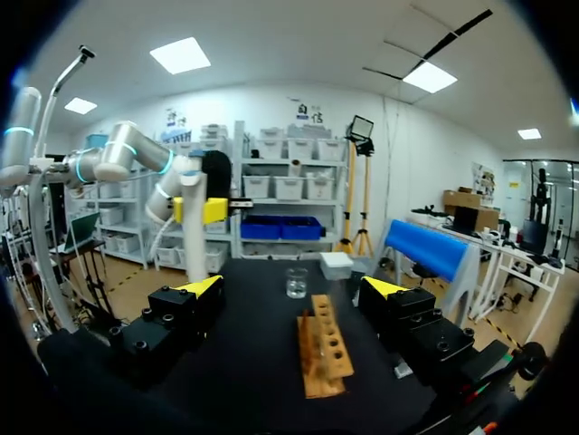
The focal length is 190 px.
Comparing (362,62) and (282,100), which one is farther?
(282,100)

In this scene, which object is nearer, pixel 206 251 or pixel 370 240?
pixel 206 251

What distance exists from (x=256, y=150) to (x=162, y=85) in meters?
1.94

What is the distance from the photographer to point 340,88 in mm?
2337

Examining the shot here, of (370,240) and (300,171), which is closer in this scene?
(300,171)

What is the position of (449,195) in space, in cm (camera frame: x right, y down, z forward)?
(259.8, -27.9, 239.6)

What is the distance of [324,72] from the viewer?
198.4cm

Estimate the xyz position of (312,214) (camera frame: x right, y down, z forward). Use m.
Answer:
(0.258, 0.030, 2.578)

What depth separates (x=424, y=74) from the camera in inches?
58.04

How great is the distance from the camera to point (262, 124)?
2.37 meters

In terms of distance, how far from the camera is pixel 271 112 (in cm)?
234.9

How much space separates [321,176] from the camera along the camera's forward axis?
1.83 m

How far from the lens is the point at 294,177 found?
1852mm

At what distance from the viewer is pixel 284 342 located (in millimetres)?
363

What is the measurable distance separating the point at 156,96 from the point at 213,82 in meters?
1.10

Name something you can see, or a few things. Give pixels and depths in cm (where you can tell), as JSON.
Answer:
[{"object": "glass beaker", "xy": [296, 284]}, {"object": "rack", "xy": [330, 363], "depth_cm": 21.9}]

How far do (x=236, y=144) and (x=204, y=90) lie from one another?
1410 millimetres

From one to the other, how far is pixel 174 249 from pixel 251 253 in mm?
990
